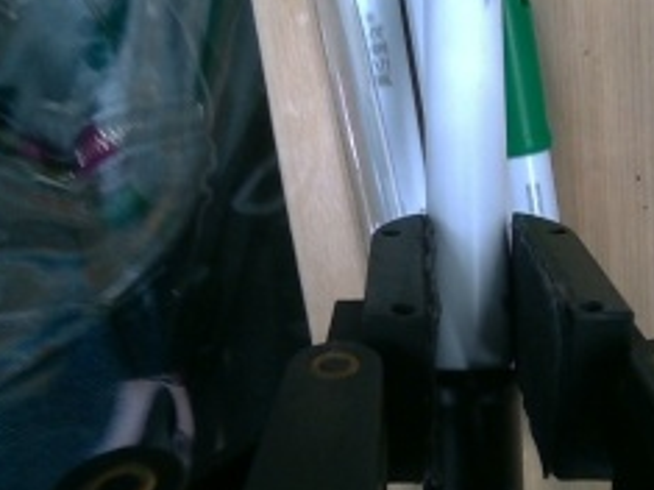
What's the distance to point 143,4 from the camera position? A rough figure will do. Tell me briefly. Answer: 200 millimetres from the camera.
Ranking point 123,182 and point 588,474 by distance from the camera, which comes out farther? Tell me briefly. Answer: Point 123,182 is deeper.
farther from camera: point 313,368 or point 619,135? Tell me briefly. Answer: Point 619,135 lies farther out.
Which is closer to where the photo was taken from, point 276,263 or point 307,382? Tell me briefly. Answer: Point 307,382 is nearer.
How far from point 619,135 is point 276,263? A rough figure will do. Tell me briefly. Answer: Around 109 millimetres, point to point.
